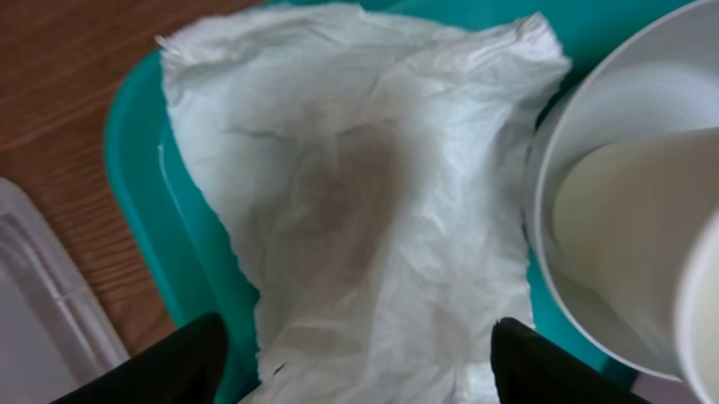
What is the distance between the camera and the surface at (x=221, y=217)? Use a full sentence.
The estimated depth of the surface at (x=221, y=217) from the camera is 6.6 inches.
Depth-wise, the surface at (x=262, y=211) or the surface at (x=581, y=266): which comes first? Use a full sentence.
Between the surface at (x=262, y=211) and the surface at (x=581, y=266), the one more in the foreground is the surface at (x=581, y=266).
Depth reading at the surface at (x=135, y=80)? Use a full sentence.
The estimated depth of the surface at (x=135, y=80) from the camera is 5.7 inches.
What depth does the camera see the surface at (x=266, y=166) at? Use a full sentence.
In this image, the depth of the surface at (x=266, y=166) is roughly 6.4 inches.
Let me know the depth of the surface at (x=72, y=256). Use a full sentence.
The surface at (x=72, y=256) sits 7.1 inches from the camera.
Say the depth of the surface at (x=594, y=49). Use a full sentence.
The depth of the surface at (x=594, y=49) is 5.7 inches.
